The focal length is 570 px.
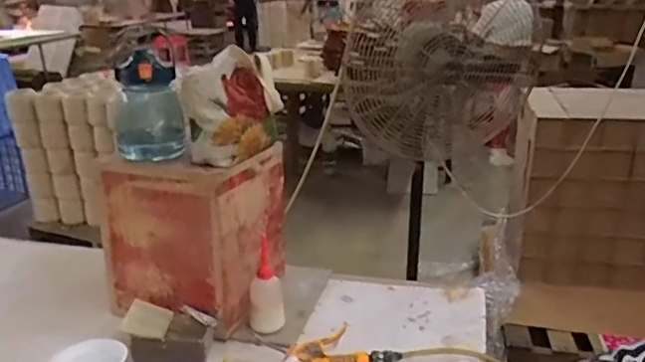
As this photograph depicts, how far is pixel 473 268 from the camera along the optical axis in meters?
2.600

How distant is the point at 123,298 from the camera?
3.492 feet

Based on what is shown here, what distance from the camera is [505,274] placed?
2.221 metres

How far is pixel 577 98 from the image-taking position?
2.158 m

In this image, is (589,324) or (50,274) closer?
(50,274)

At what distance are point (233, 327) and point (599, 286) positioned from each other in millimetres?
1747

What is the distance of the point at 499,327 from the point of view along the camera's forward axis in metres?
2.004

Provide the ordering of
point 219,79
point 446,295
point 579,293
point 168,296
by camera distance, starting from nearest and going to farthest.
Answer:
point 219,79 < point 168,296 < point 446,295 < point 579,293

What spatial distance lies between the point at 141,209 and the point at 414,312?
1.776ft

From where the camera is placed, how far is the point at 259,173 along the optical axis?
1.048 metres

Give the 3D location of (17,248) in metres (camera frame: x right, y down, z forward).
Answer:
(-0.708, 0.156, 1.322)

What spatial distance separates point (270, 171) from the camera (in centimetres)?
109.6

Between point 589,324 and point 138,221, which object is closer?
point 138,221

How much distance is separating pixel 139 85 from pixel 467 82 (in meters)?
0.903

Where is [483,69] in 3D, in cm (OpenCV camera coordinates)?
(42.6, -29.7, 151.0)

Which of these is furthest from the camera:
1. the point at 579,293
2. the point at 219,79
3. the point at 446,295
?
the point at 579,293

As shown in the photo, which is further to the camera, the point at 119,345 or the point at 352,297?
the point at 352,297

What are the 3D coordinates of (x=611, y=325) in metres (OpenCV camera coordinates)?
(1.173, 0.588, 2.313)

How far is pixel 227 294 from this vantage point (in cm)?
98.4

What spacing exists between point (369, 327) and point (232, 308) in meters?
0.257

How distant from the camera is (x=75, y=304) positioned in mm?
1115

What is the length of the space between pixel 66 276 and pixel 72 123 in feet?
5.511

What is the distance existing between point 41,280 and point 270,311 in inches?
19.98
